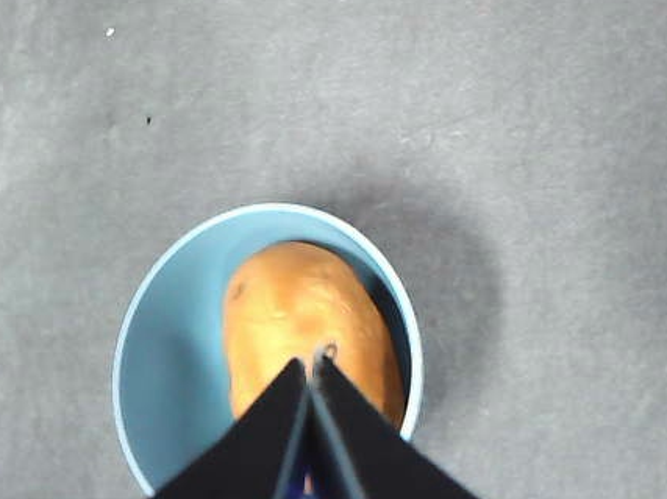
closer to camera: point 35,120 or the lumpy orange-brown potato at 306,325?
The lumpy orange-brown potato at 306,325.
What is the true 3D distance from the lumpy orange-brown potato at 306,325 to point 613,373? A rough figure will do.
About 11 centimetres.
Estimate the camera's range to point 214,432. A rough figure will do.
About 29 centimetres.
Distance of point 352,278 from the lens? A rough figure will do.
About 26 centimetres.
please estimate depth for point 296,284
A rough figure will do.
About 25 centimetres.
Let me check the distance from point 296,284 to point 352,278. A rough figure will do.
About 2 centimetres.
point 102,2 vs point 103,465, which is further away
Point 102,2.
I want to know how far point 613,373 is from the camera. A rough figure will do.
About 26 centimetres.
